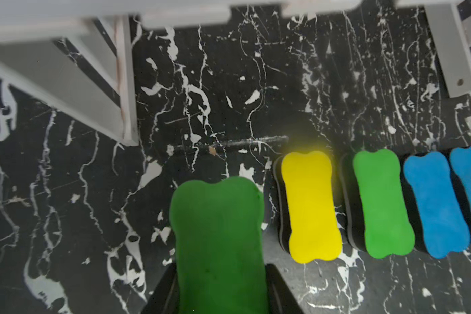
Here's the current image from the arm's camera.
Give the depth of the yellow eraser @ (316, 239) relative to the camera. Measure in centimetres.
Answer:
Approximately 15.7cm.
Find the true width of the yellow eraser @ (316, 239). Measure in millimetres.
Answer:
Approximately 34mm.
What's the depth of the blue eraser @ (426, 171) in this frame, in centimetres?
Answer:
Approximately 17.2cm.
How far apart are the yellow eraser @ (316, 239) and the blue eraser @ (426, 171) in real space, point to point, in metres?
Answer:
Approximately 0.101m.
